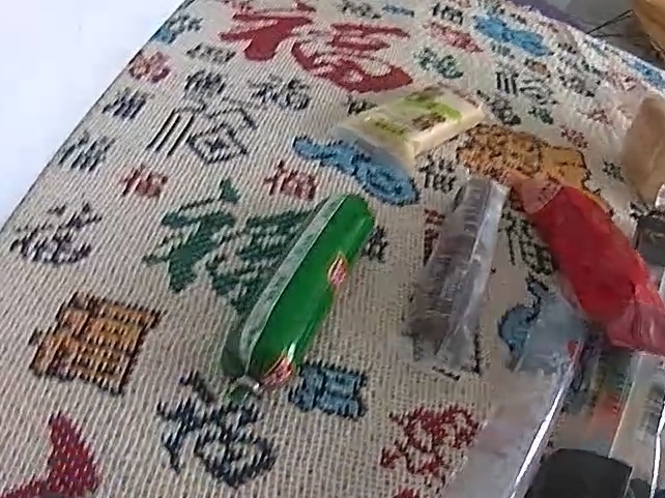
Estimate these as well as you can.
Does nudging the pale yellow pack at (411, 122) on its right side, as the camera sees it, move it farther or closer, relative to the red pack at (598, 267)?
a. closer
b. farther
b
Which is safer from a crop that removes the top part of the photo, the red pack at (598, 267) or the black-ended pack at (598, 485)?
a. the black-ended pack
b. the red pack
a
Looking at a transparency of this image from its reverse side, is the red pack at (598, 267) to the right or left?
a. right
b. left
b
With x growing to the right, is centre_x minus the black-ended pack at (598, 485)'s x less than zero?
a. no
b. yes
b
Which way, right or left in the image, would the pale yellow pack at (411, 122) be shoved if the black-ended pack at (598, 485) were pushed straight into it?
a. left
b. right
a
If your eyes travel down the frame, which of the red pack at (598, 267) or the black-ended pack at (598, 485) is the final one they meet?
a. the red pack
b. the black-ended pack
b
